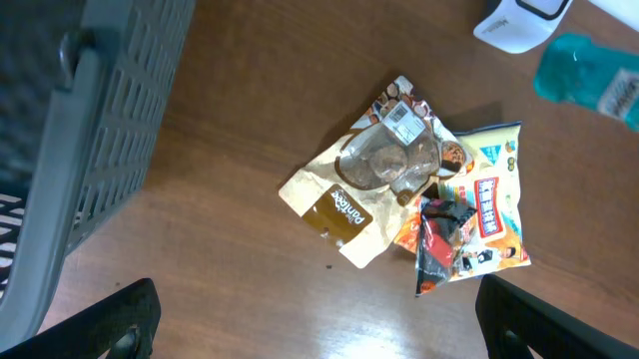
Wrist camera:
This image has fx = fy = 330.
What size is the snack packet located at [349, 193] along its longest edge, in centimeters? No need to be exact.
22
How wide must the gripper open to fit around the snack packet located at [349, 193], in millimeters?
140
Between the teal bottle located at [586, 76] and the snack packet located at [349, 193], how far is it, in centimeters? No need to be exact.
27
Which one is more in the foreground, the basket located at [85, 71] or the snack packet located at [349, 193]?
basket
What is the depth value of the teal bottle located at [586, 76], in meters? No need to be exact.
0.30
